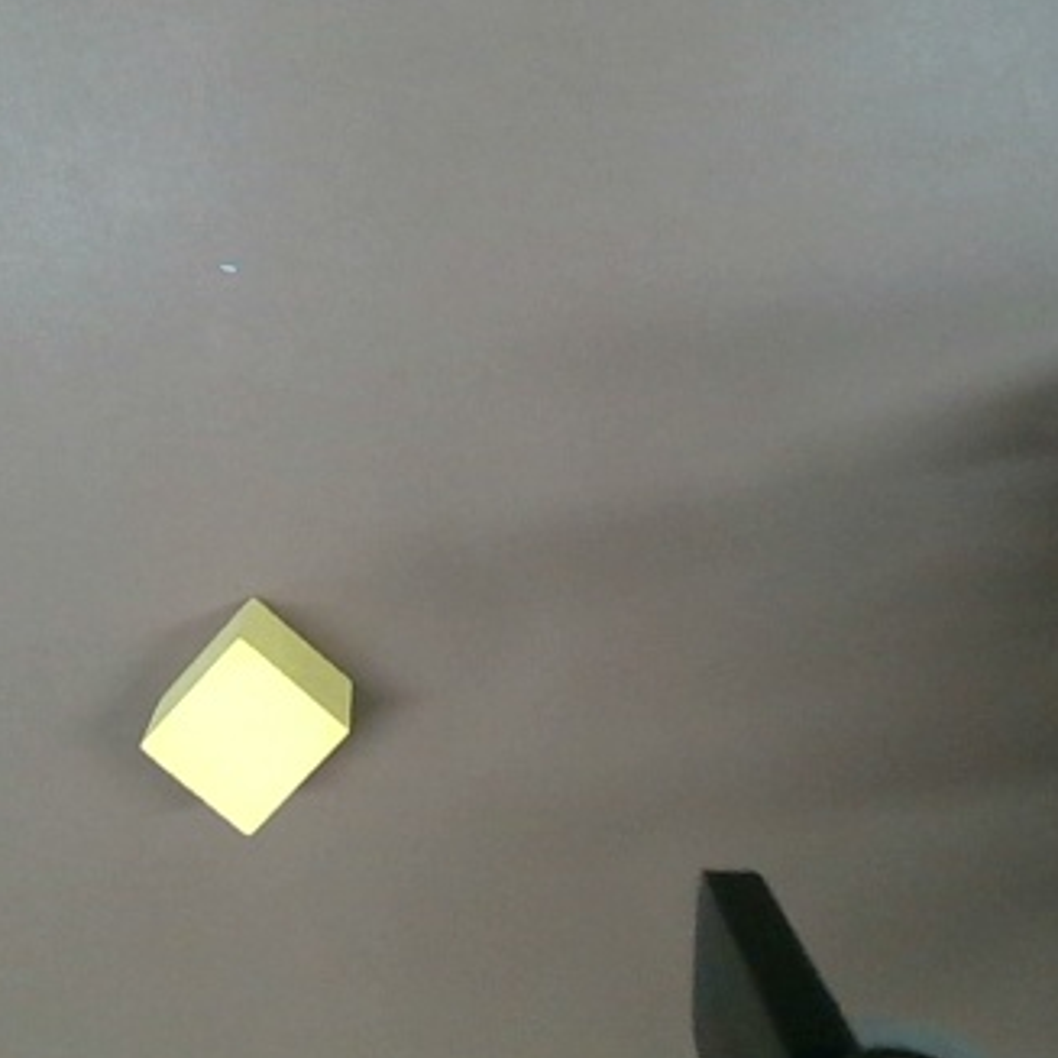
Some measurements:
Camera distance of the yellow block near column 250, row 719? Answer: The yellow block near column 250, row 719 sits about 51.1 centimetres away.
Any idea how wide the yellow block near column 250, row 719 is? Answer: 7.7 centimetres
